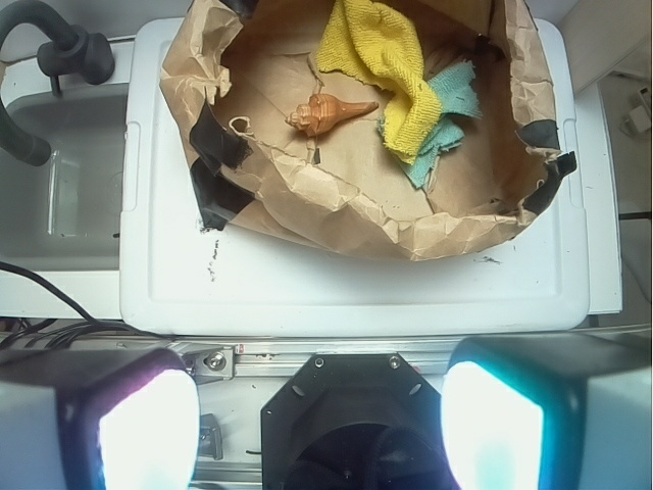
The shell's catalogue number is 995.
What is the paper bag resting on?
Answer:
The paper bag is resting on a white plastic surface that looks like a bin lid.
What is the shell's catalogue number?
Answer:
The shell's catalogue number is 995.
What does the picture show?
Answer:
It shows a view from above of an open, crumpled paper bag with black tape on its edges, containing a spiral shell, a yellow cloth and a teal cloth, with a sink and faucet to the left.
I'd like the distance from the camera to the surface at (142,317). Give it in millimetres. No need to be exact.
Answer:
Estimated at 288 mm.
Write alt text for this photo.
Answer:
An open brown paper bag holding an orange-brown shell and yellow and teal cloths, seen from above with a gripper in the foreground.
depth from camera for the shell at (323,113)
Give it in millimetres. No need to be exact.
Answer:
The depth is 270 mm.
